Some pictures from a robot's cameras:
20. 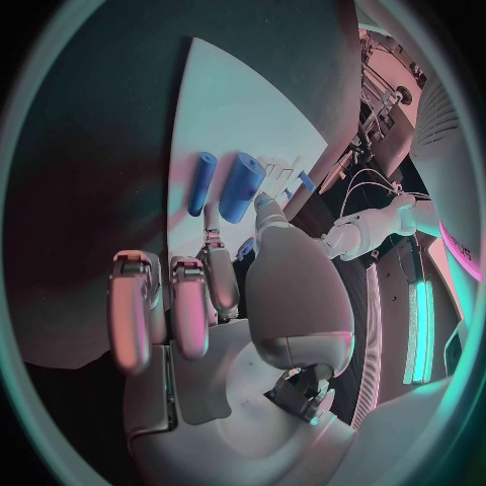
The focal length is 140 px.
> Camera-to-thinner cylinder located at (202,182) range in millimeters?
100
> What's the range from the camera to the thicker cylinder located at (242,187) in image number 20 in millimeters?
127
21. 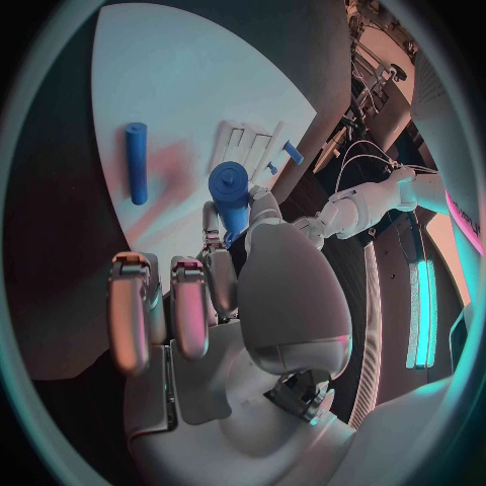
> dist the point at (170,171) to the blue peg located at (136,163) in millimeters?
45
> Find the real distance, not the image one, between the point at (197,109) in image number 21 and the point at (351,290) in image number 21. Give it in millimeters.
2145
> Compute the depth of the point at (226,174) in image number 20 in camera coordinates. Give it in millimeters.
137
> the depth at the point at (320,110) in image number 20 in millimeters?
155
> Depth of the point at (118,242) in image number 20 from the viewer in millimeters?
94
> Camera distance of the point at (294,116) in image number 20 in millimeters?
131
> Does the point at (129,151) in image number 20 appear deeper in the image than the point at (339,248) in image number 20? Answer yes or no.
No
